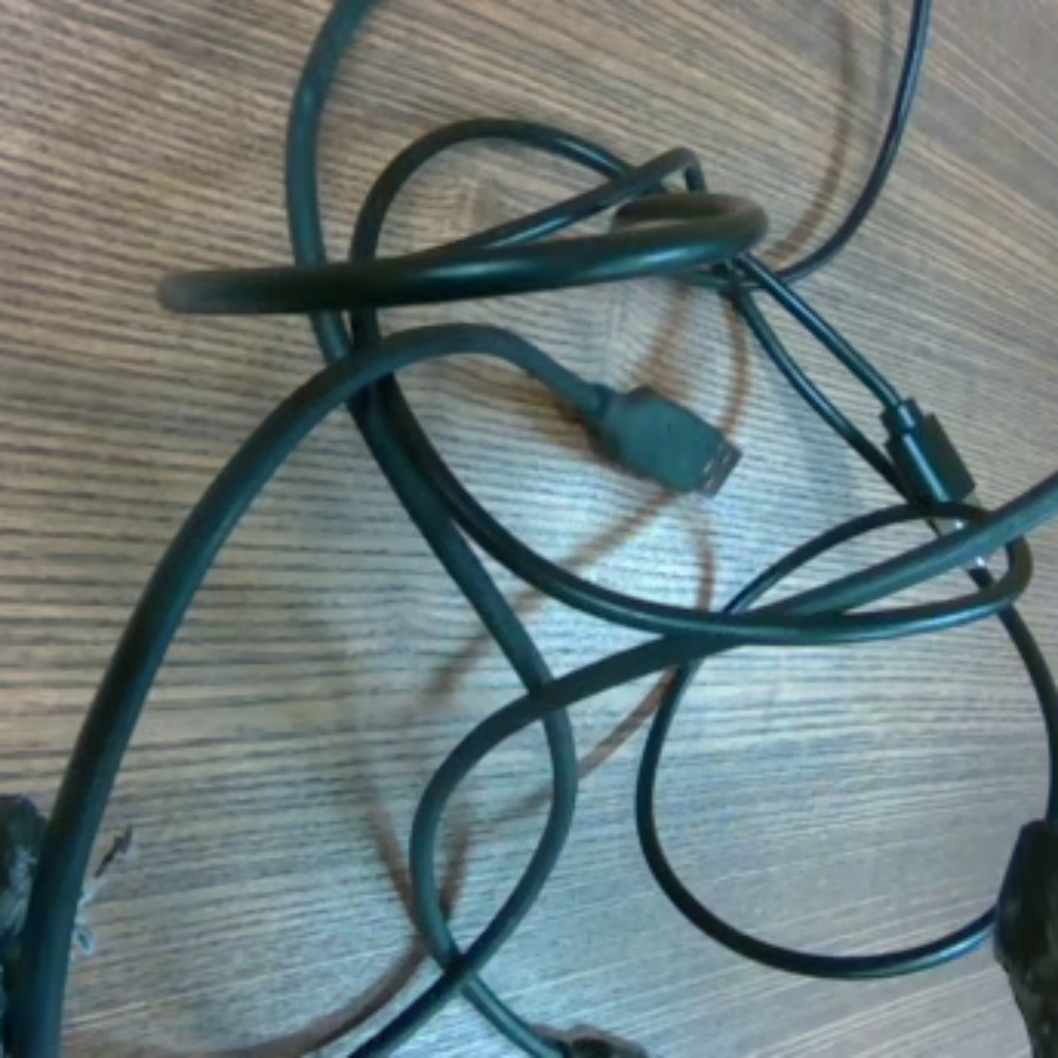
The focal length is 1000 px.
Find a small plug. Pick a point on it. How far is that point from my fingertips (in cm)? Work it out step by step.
Where the fingertips would meet: pixel (530, 860), depth ≈ 9.5 cm
Small plug: pixel (672, 447), depth ≈ 19.2 cm
Ahead = object depth − fingertip depth = 19.2 − 9.5 = 9.7 cm
Right of the fingertips ≈ 2.6 cm
Down from the fingertips ≈ -4.5 cm
Total distance = √(ahead² + right² + down²) = √(9.7² + 2.6² + (-4.5)²) = 11.0 cm
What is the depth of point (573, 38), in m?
0.176
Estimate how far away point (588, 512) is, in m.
0.191
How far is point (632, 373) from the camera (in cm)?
19.3
